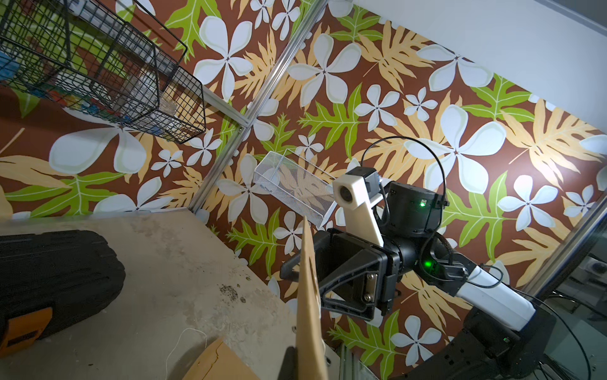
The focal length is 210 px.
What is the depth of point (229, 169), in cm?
82.3
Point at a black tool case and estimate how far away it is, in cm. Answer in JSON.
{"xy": [62, 271], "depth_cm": 29.5}
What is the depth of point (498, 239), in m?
0.597
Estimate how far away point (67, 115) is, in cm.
37.7
